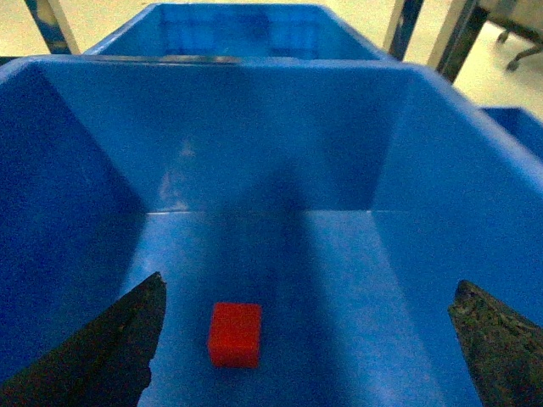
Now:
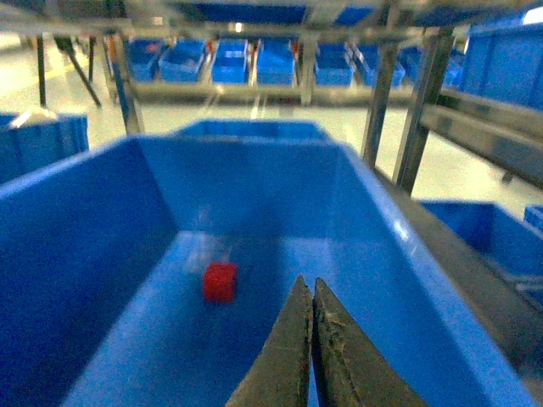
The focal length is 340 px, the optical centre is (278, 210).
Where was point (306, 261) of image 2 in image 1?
[352, 257]
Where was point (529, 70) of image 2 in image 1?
out of view
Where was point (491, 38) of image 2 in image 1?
out of view
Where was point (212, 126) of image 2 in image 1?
[173, 14]
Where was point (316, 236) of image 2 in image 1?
[355, 205]
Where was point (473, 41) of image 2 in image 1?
out of view
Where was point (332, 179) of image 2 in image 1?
[393, 122]
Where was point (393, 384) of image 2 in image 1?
on the gripper
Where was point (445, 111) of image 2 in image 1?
out of view
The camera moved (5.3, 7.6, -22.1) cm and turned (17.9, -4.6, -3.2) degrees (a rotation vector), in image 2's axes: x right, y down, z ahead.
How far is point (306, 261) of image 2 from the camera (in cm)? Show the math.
In image 1: (352, 257)
Lens distortion: small
Without the rotation = (352, 257) rotated by (-17.9, 4.6, 3.2) degrees = (384, 382)
Disparity in y = 382 - 261 = 121 px
Pixels from centre = 382 - 210 = 172 px
Depth = (focal length · move down - pixels from centre · move ahead) / disparity = (340 · 7.6 - 172 · (-22.1)) / 121 = (2584 - (-3801.2)) / 121 = 6385.2 / 121 = 52.8 cm
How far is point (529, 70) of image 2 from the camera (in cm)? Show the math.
In image 1: out of view, so can't triangulate
Depth by eye ≈ 69.3 cm
